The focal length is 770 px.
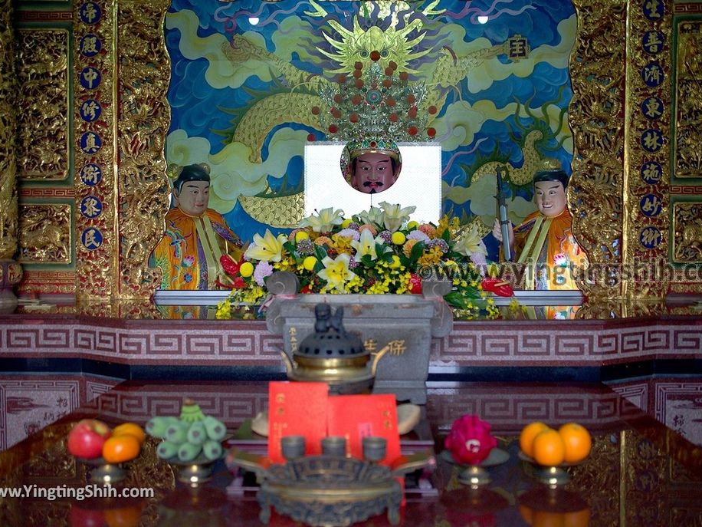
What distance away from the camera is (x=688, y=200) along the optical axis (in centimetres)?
494

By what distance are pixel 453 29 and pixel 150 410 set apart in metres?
3.48

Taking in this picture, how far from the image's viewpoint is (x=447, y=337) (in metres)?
3.22

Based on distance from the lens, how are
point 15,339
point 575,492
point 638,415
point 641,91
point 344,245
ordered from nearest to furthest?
1. point 575,492
2. point 638,415
3. point 344,245
4. point 15,339
5. point 641,91

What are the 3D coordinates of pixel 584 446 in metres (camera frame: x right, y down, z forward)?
(0.54, 0.42, 1.79)

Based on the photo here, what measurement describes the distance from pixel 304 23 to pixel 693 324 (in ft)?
10.0

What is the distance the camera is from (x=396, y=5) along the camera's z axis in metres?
5.13

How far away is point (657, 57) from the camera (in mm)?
4887

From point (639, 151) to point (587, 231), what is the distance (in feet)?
1.95

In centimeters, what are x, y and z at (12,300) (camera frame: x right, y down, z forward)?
(-198, 22, 454)

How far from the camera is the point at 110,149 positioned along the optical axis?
16.3ft

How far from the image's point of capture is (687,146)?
4.91 metres

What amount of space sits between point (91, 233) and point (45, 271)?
1.24 feet

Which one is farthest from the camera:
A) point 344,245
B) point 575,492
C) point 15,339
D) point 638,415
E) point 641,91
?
point 641,91

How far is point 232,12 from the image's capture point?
5147mm

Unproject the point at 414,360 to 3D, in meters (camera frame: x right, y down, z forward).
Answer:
(0.21, 0.32, 2.56)

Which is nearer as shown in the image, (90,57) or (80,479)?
(80,479)

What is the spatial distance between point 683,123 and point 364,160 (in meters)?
2.03

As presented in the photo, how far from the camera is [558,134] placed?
5073mm

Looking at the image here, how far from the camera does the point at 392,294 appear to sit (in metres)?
3.02

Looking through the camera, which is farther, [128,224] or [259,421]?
[128,224]

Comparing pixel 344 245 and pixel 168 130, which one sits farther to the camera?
pixel 168 130

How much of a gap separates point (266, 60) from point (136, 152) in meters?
1.05
